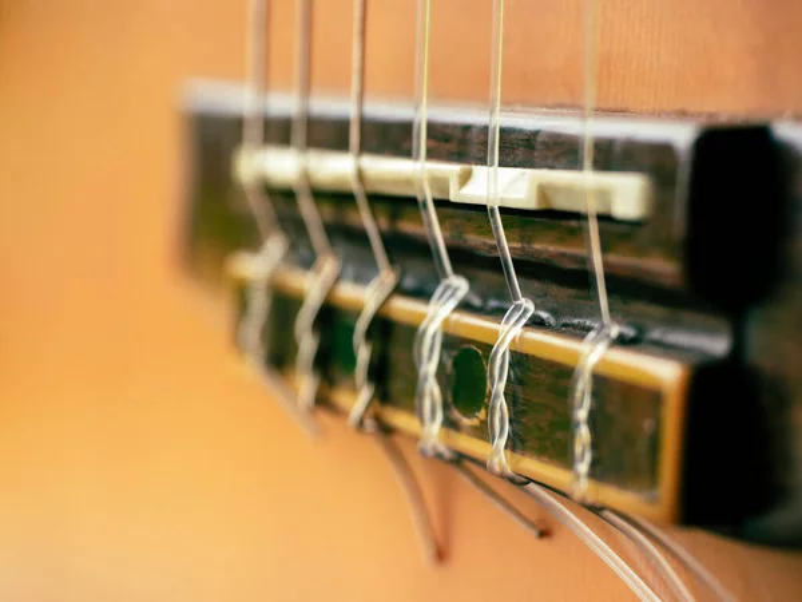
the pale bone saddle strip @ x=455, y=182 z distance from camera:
0.206 m.
